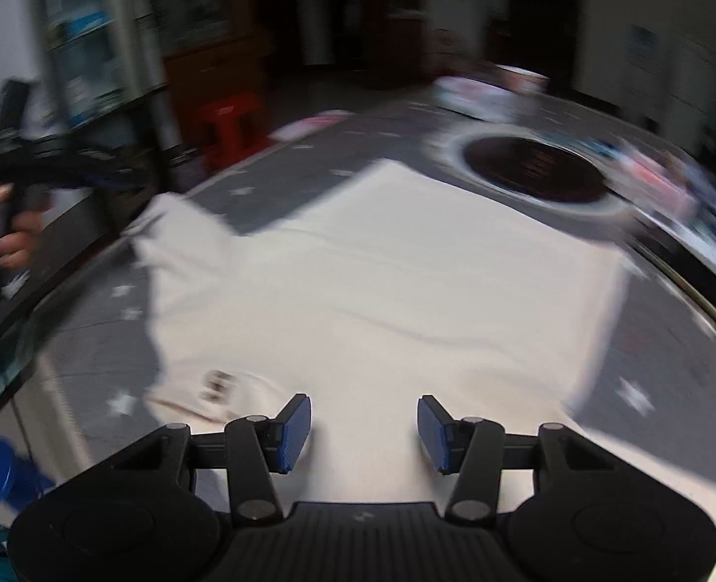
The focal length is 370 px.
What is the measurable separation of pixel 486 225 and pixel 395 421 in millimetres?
209

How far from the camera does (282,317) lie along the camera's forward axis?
251mm

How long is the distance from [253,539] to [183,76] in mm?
2159

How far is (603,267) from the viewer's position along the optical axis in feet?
0.864

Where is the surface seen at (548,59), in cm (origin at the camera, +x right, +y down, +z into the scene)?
(226.8, -284.3, 330.4)

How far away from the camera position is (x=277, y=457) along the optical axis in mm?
87

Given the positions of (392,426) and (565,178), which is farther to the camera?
(565,178)

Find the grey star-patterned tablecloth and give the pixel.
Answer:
(94, 348)

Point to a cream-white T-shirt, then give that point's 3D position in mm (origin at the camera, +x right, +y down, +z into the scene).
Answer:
[388,289], at (22, -1, 264)

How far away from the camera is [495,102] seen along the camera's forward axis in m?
0.556

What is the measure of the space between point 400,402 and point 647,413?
170 mm

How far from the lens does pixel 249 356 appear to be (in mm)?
230

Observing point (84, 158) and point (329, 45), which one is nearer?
point (84, 158)

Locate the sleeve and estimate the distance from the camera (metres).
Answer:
[182, 235], 0.335 metres

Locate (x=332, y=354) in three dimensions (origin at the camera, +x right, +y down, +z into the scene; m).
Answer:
(-0.016, 0.039, 0.226)

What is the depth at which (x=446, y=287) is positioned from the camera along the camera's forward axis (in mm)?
262

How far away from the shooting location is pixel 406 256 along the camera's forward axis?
0.289 metres

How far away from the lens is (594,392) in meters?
0.193

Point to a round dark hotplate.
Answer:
(536,171)

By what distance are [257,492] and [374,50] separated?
4015 millimetres

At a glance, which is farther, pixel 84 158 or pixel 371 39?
pixel 371 39
